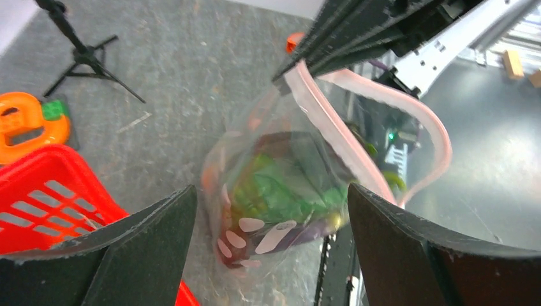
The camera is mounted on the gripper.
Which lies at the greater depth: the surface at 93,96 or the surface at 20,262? surface at 93,96
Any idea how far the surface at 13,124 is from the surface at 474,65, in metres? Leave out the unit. 0.952
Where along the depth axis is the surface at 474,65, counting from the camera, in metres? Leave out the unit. 0.646
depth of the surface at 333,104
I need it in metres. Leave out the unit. 0.571
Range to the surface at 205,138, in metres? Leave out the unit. 0.522
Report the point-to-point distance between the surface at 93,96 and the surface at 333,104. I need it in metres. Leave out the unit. 0.478
